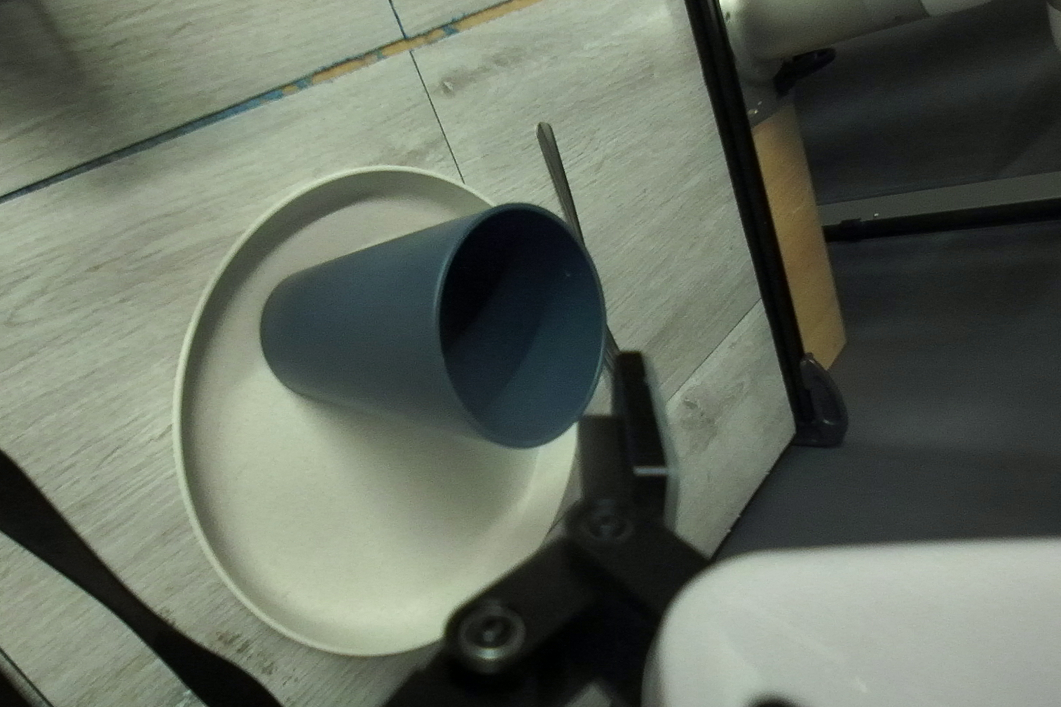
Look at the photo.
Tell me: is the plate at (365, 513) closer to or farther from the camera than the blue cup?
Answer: farther
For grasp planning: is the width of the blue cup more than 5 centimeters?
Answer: yes
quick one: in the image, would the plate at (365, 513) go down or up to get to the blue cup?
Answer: up
